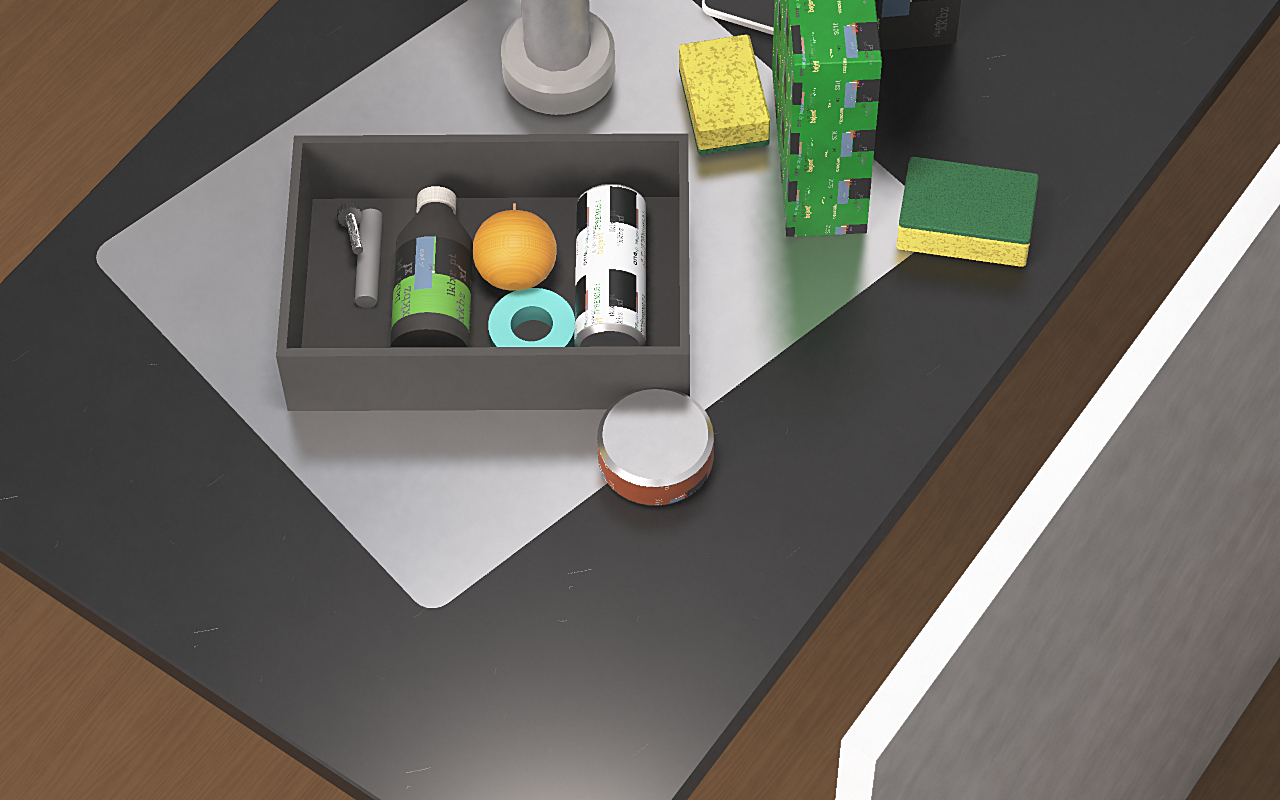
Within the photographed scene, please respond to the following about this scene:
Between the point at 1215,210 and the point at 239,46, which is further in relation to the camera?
the point at 1215,210

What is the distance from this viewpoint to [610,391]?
219.6 centimetres

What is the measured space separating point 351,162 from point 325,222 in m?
0.057

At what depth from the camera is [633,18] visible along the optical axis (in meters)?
2.415

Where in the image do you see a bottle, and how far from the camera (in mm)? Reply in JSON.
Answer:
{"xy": [432, 276], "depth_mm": 2209}

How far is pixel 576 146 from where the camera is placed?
2.262 m

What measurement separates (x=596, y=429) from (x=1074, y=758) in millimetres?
433

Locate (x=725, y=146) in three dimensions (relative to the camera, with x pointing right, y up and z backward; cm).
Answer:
(6.7, 19.9, -233.8)

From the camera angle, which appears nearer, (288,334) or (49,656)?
(288,334)

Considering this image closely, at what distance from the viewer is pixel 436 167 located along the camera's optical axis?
2.285m

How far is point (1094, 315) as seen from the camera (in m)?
3.073

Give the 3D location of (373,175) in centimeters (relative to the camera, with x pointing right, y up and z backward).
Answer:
(-20.5, 17.3, -229.4)

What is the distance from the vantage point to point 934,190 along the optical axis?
2275 mm

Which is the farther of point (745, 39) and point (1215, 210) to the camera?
point (1215, 210)

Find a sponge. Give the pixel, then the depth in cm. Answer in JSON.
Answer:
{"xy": [967, 211], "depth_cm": 226.4}

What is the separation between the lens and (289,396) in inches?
86.75

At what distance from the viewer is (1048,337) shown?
3.060 metres

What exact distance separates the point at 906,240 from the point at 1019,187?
95mm

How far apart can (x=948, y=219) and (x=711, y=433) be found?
0.261m
